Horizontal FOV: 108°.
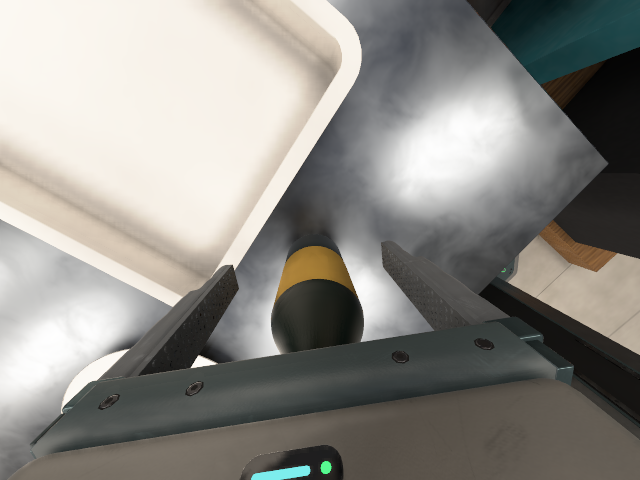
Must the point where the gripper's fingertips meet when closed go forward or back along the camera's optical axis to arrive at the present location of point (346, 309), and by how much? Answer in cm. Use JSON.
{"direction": "back", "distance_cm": 5.6}

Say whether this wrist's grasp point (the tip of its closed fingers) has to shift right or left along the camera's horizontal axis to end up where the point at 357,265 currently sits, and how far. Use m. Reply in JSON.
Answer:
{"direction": "right", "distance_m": 0.058}

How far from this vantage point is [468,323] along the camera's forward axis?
92 millimetres

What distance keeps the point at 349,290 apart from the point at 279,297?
0.05 meters

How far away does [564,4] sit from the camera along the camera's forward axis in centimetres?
53.0

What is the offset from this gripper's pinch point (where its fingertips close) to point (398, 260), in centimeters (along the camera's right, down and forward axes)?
(6.5, -0.8, -4.2)

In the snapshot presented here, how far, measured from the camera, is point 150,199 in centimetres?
26.7

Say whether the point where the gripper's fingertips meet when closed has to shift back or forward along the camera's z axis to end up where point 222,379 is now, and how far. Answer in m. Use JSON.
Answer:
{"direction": "back", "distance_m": 0.139}

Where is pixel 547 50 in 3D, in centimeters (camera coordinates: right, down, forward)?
(46.0, -38.3, 47.6)

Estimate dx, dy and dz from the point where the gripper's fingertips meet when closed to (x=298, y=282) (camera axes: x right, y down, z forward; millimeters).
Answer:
(-6, 7, -42)

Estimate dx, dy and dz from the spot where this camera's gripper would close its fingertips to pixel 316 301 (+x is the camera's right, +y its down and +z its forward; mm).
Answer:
(7, 16, -59)

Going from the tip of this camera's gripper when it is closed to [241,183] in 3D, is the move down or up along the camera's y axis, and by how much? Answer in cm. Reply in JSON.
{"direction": "up", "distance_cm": 8.7}

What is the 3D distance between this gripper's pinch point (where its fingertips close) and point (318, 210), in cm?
9.7

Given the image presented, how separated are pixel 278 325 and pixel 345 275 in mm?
68

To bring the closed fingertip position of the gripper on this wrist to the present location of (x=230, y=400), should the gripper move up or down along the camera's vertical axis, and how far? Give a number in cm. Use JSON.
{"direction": "down", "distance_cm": 1.9}

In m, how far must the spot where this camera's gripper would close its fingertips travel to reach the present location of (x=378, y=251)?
0.13

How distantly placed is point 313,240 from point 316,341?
0.466ft

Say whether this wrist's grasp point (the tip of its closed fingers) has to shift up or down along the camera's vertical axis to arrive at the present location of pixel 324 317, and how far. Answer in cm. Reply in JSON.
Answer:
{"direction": "down", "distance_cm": 2.4}

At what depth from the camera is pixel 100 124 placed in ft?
0.80

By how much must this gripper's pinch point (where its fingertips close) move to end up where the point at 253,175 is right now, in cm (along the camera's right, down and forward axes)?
(-6.5, -9.5, 5.8)
